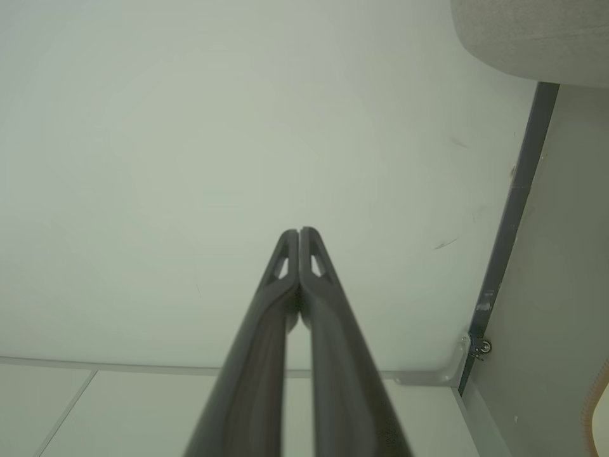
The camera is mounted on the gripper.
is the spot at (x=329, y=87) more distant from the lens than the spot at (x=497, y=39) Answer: yes
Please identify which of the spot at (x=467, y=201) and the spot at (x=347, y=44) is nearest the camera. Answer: the spot at (x=347, y=44)
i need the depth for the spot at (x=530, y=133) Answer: 75.0cm
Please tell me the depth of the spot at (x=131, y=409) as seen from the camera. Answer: 92.6cm
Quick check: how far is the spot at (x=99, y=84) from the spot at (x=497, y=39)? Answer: 75.4cm
